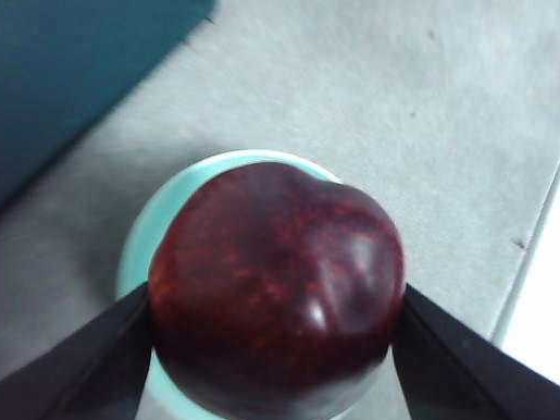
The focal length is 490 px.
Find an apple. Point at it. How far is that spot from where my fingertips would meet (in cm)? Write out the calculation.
Where the fingertips would meet: at (277, 293), depth ≈ 12.3 cm
Apple: at (276, 272), depth ≈ 9.6 cm
Forward = object depth − fingertip depth = 9.6 − 12.3 = -2.7 cm
Right of the fingertips ≈ 0.0 cm
Down from the fingertips ≈ -1.1 cm
Distance = √(forward² + right² + down²) = √((-2.7)² + 0.0² + (-1.1)²) = 2.9 cm
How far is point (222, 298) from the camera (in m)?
0.096
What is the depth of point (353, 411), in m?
0.257
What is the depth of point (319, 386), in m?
0.096
